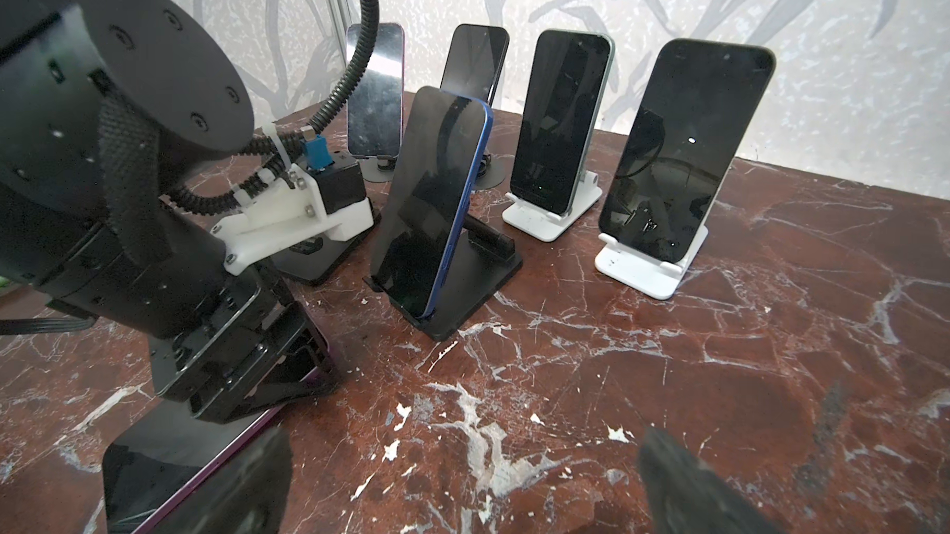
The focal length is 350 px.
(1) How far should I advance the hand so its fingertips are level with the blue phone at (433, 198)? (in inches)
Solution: The blue phone at (433, 198) is 6.7 in ahead.
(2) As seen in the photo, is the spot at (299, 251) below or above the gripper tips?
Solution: The spot at (299, 251) appears above the gripper tips in the photo.
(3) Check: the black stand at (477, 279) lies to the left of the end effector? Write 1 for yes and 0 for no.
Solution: 0
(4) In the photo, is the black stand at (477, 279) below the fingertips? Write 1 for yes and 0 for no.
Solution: 0.
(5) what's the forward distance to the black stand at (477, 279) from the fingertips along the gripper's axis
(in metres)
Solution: Close to 0.211 m.
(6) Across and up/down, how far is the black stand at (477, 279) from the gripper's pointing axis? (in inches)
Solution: Shift 0.4 in to the right and 3.3 in down.
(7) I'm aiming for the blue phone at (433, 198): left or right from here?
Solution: It's left for the blue phone at (433, 198).
